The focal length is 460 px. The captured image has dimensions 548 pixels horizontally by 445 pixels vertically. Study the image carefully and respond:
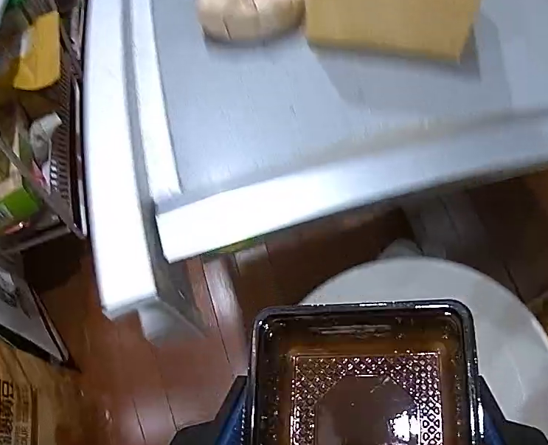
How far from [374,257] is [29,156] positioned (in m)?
0.72

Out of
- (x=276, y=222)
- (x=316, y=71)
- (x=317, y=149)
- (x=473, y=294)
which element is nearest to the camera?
(x=276, y=222)

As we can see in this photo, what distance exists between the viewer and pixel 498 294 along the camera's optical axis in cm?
36.9

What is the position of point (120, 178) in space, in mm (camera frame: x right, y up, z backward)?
(-55, 16, -155)

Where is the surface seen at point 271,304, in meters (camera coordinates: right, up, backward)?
(-0.007, -0.160, -0.886)

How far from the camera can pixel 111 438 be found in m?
0.78

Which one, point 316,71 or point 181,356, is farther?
point 181,356

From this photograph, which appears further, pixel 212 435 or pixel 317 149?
pixel 317 149

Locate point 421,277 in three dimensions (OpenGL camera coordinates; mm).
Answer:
(134, -49, -395)

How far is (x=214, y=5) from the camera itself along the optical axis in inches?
7.57

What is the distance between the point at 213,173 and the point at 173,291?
0.160 feet

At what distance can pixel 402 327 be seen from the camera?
10.3cm

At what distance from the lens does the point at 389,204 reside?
0.17 metres

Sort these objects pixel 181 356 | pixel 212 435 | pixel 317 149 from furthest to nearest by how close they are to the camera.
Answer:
pixel 181 356 → pixel 317 149 → pixel 212 435

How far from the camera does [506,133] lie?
16.9 cm

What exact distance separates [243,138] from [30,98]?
0.81 metres

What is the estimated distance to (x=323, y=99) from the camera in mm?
189

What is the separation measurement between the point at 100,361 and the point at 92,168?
803 mm

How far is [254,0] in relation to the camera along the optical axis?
0.19m

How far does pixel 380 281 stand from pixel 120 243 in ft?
0.96

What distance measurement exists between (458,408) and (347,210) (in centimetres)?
8.5

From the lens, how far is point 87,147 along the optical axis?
164mm

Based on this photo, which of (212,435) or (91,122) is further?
(91,122)
